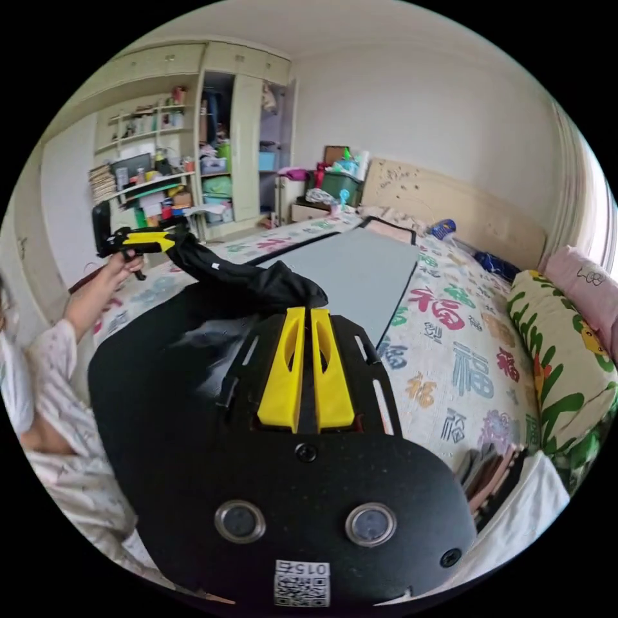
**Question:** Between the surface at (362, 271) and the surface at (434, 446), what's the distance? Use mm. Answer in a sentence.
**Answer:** The estimated distance from the surface at (434, 446) to the surface at (362, 271) is 652mm.

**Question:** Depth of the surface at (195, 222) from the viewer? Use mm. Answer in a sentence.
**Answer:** The distance from the camera to the surface at (195, 222) is 2021mm.

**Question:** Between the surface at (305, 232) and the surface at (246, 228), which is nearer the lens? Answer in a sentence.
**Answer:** In this photo, of the surface at (246, 228) and the surface at (305, 232), the one closer to the camera is the surface at (305, 232).

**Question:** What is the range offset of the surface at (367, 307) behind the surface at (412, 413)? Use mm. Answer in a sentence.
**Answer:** Seen from the camera, the surface at (367, 307) lies further off than the surface at (412, 413) by about 242mm.

